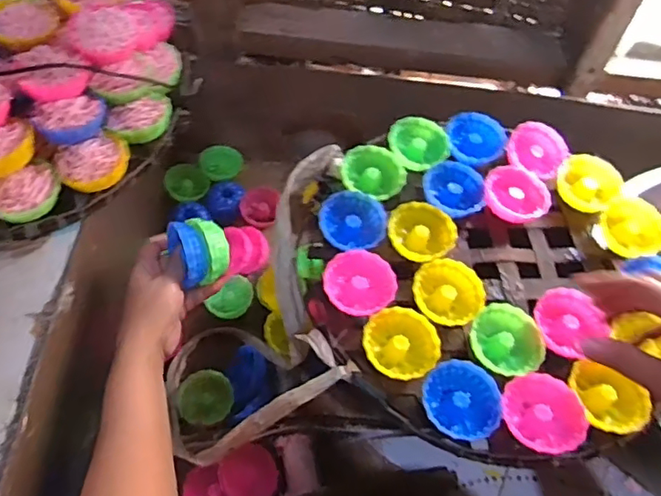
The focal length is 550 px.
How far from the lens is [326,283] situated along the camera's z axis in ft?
1.608

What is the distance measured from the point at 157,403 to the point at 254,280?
27.4 cm

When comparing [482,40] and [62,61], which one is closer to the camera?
[62,61]

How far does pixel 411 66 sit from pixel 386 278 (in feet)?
1.529

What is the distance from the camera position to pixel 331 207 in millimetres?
533

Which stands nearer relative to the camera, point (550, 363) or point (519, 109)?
point (550, 363)

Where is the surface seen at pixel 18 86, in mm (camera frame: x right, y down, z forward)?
(-262, -136, 447)

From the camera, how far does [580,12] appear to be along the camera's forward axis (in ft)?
2.594

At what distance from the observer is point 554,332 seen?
505 mm

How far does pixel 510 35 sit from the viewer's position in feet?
2.776

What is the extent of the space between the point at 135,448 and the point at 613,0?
0.795 metres

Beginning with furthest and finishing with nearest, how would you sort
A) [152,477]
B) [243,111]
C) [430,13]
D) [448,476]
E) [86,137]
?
[430,13] > [243,111] > [448,476] > [86,137] > [152,477]

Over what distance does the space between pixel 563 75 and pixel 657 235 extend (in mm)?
381

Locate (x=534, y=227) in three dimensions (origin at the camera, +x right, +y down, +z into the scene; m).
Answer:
(0.206, -0.021, 0.571)

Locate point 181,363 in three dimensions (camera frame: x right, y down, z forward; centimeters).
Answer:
(-17.8, 13.8, 65.3)

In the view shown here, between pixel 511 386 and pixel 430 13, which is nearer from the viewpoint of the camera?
pixel 511 386

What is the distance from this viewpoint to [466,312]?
511mm

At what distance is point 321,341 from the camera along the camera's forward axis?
47.5 centimetres

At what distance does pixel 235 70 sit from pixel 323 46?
148 mm

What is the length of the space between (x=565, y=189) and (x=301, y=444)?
38.6 centimetres

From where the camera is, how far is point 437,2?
82.2 cm

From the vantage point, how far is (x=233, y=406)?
2.019ft

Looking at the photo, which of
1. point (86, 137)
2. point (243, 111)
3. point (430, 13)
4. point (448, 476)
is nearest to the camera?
point (86, 137)
